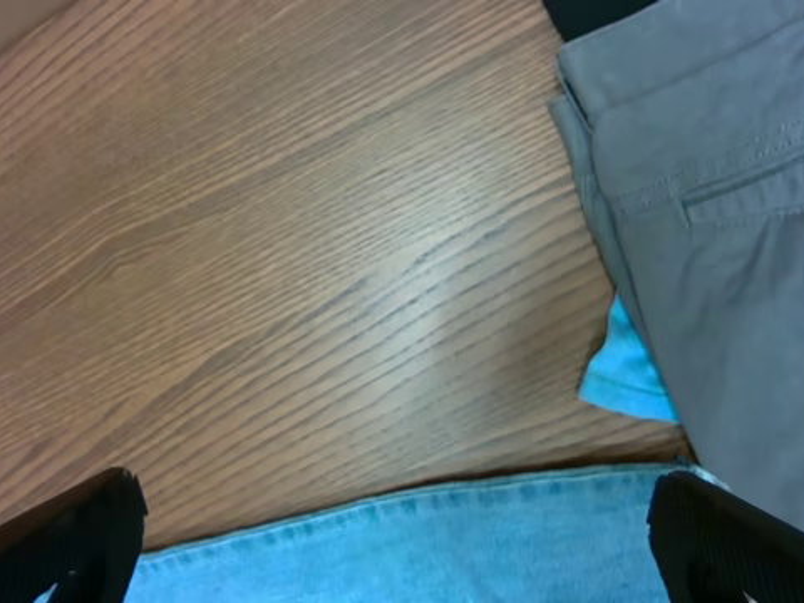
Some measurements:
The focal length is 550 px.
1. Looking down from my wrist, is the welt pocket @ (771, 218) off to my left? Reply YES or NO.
NO
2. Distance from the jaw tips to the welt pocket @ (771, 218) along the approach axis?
192 millimetres
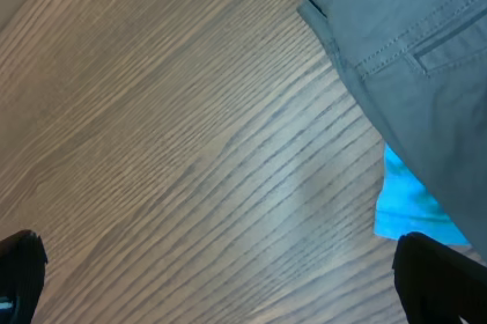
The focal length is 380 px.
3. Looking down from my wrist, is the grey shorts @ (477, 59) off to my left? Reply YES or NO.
NO
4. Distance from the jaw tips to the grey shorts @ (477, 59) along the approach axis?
143 millimetres
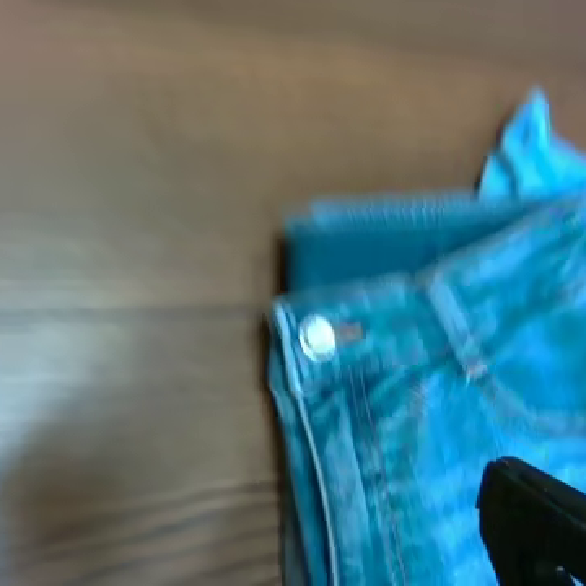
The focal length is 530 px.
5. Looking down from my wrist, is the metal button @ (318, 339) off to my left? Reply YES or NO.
NO
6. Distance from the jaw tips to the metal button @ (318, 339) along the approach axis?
123 millimetres
